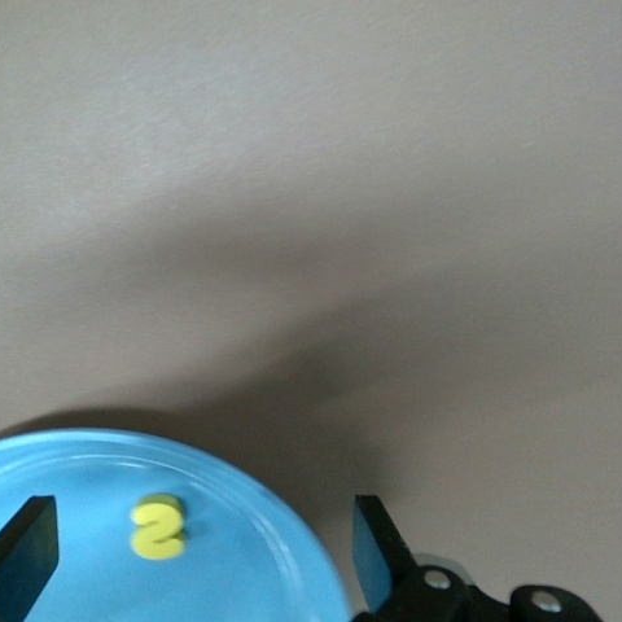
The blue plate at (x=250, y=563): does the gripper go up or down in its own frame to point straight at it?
Down
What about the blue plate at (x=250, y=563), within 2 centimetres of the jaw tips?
Nope
